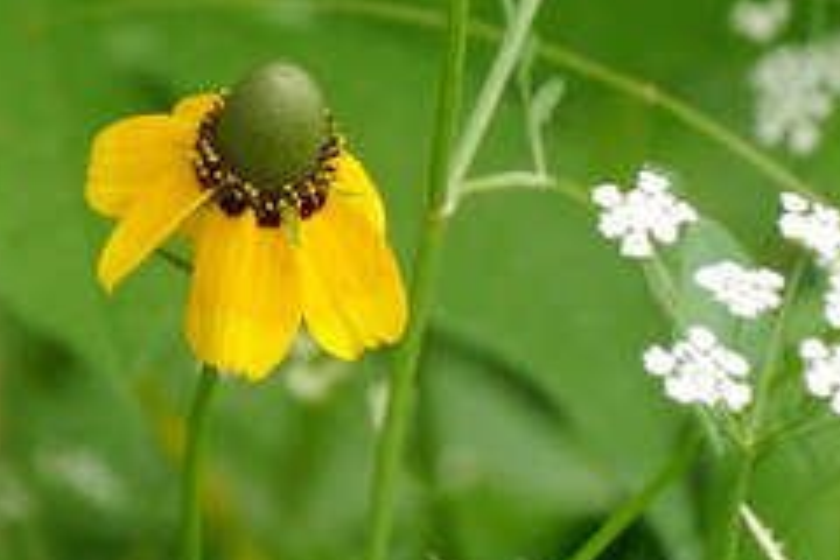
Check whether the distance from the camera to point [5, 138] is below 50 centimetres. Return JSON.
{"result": true}
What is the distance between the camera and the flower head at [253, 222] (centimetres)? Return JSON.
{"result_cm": 32.4}
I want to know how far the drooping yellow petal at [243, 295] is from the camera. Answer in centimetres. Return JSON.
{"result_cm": 31.9}
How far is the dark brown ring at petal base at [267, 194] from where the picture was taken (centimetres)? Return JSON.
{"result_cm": 32.0}
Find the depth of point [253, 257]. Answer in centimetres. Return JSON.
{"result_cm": 32.3}
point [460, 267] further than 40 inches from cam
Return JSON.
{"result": false}
